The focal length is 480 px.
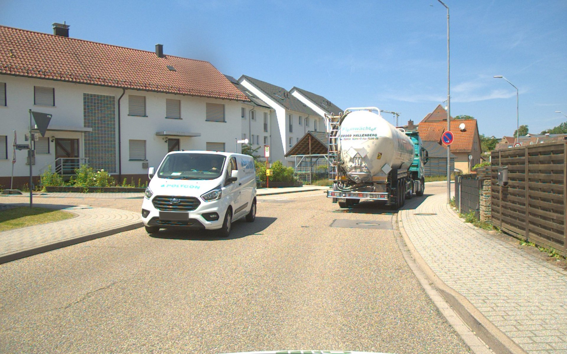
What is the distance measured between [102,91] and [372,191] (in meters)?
19.5

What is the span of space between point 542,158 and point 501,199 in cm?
268

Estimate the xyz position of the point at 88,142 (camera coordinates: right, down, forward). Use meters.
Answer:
(-12.16, -1.83, 29.05)

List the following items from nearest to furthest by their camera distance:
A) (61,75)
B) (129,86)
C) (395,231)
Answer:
(395,231) → (61,75) → (129,86)

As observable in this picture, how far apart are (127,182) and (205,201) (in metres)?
21.7

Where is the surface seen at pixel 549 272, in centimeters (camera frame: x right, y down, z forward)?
(368, 132, 671)

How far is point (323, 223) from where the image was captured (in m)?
14.2

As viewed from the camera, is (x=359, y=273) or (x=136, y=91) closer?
(x=359, y=273)

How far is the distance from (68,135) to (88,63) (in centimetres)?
505

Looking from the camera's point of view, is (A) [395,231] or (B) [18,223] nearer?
(B) [18,223]

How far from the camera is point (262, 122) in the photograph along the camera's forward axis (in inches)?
2223

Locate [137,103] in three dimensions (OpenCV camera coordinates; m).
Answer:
(-9.88, -4.40, 31.30)

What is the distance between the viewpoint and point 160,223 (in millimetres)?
10763

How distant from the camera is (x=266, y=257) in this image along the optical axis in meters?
8.55

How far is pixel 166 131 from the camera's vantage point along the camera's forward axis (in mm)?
32610

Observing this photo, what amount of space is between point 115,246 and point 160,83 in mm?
24653

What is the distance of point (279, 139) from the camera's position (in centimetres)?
5786

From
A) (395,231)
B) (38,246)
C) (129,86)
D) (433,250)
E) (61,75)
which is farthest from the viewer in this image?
(129,86)

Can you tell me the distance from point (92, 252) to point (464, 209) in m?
11.5

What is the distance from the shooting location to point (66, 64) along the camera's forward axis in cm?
2893

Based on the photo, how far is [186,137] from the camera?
33716 mm

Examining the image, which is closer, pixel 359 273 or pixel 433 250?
pixel 359 273

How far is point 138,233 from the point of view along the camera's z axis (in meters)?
11.1
